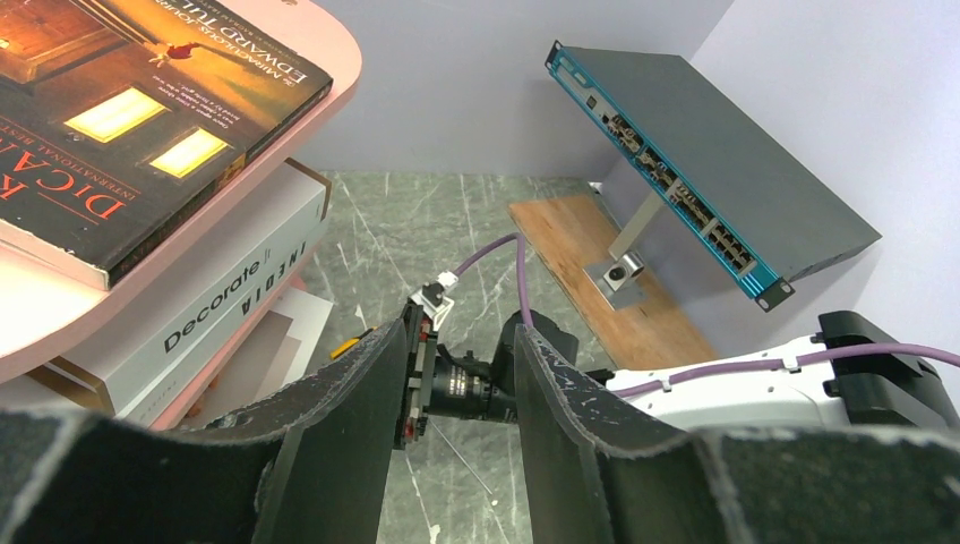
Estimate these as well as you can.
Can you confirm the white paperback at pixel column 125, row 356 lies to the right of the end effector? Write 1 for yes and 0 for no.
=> 0
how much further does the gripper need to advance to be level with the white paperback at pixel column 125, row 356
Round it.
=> 5 centimeters
